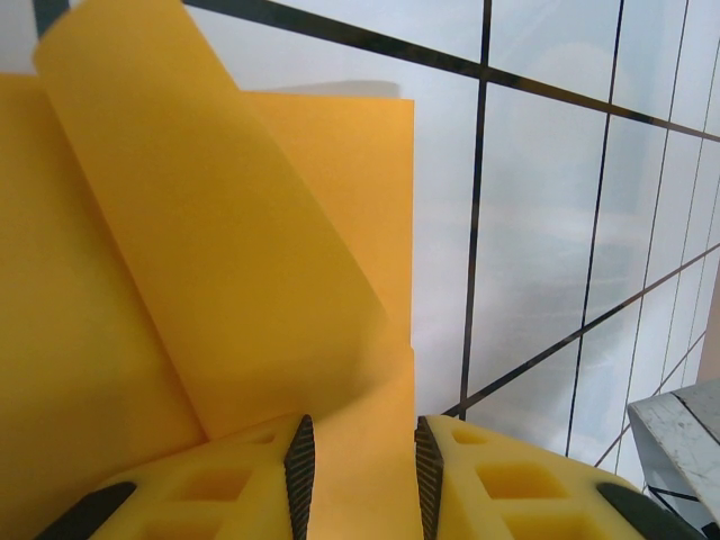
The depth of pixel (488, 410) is 156 millimeters.
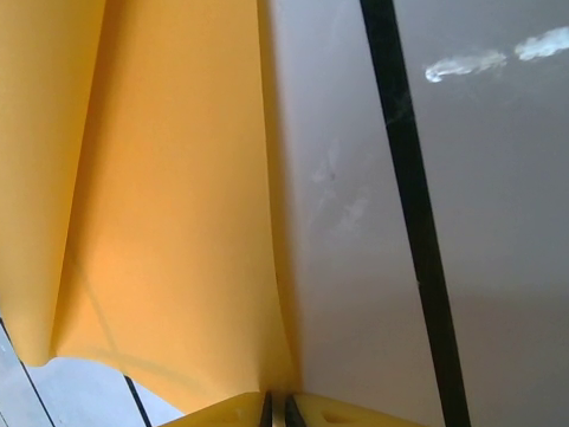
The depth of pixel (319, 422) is 72 millimeters.
